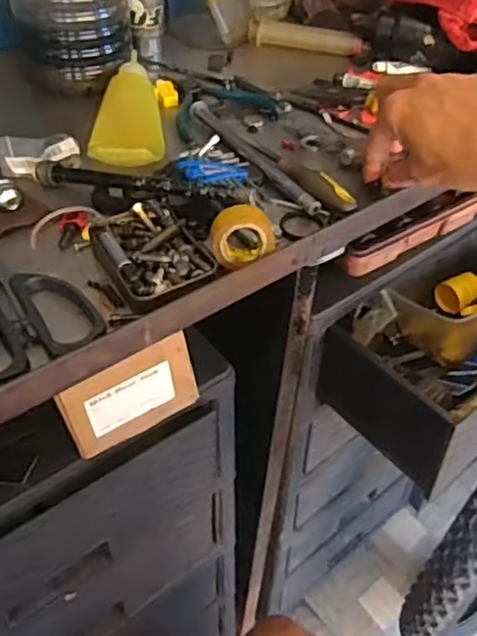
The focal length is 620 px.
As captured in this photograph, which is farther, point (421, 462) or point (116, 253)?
point (421, 462)

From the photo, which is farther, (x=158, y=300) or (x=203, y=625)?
(x=203, y=625)

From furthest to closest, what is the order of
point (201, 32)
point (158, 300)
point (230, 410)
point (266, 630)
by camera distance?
point (201, 32) → point (266, 630) → point (230, 410) → point (158, 300)

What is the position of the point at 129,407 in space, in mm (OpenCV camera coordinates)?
(-73, 61, 447)

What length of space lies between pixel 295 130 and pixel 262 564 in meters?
0.63

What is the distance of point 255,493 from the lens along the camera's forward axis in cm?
73.5

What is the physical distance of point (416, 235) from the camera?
23.55 inches

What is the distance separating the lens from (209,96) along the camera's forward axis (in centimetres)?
60.3

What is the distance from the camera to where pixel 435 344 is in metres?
0.71

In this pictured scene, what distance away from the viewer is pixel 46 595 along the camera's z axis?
21.78 inches

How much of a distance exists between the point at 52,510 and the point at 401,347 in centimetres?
43.5

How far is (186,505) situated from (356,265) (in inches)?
10.87

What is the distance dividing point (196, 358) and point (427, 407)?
0.649ft

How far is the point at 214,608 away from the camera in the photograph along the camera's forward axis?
34.37 inches

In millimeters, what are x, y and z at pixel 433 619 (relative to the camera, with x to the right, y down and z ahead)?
(242, 366, 764)

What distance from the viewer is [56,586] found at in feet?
1.82

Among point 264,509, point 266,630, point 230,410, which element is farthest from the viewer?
point 264,509

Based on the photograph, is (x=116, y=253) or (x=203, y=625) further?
(x=203, y=625)

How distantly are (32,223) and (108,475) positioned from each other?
194 mm

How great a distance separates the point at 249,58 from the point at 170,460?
0.44m

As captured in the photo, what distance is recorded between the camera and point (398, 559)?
1.19 metres

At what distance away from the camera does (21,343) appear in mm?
381

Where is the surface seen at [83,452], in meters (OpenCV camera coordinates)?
(-0.103, 0.090, 0.449)
